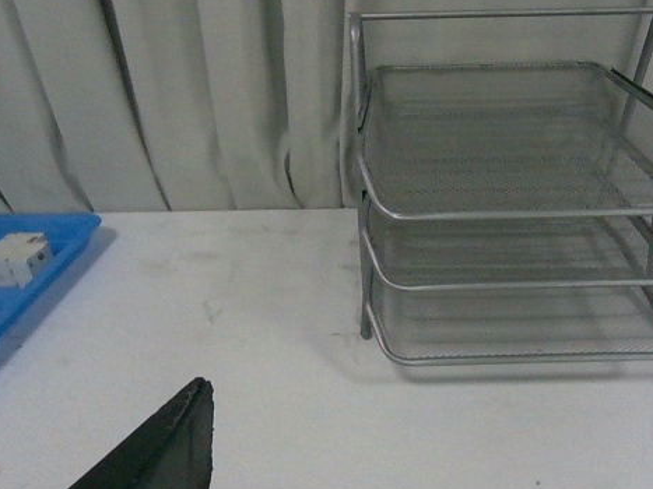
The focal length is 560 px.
Query: how far between the spot at pixel (390, 467) and the spot at pixel (395, 372)
Answer in cm.
Result: About 9.8 cm
Query: Estimate how far from the lens the spot at pixel (16, 341) is. Answer in cm.
Result: About 56.3 cm
Query: Is the spot at pixel (395, 372) less than 40 cm away from where the picture was taken? (Y/N)
Result: N
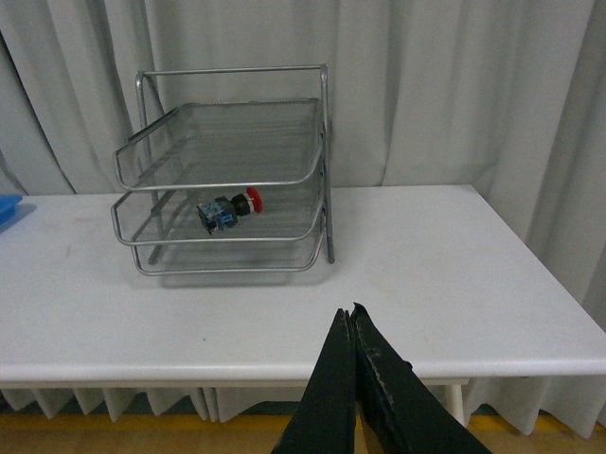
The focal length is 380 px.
Query: how far between the spot at pixel (203, 359) and the spot at pixel (477, 350)
Answer in cm.
Result: About 30.7 cm
Query: Estimate how far from the lens the spot at pixel (482, 419) is. Answer in cm.
Result: About 106.2 cm
Query: Is the spot at pixel (477, 350) less than 17 cm away from where the picture was taken? (Y/N)
Result: N
